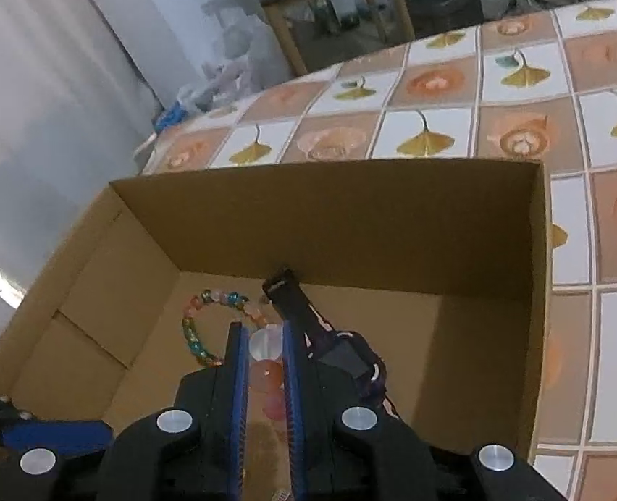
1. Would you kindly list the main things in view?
Gripper, cardboard box, beads, watch, patterned table covering, plastic bags
2. Looking at this photo, is the open cardboard box near column 339, row 219 or the surface at column 507, row 6 farther from where the picture was taken?
The surface at column 507, row 6
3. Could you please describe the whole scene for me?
A dark two-fingered gripper reaches into an open cardboard box that holds a colourful beaded bracelet and a dark watch with a strap, with more round beads between its fingers. The box rests on a surface patterned with peach and white squares and yellow leaves. Behind it are a pale curtain-like sheet and some plastic bags.
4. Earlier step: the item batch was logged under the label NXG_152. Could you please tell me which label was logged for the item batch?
NXG_152
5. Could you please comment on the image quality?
The image is somewhat soft and grainy, but the main items can still be made out.
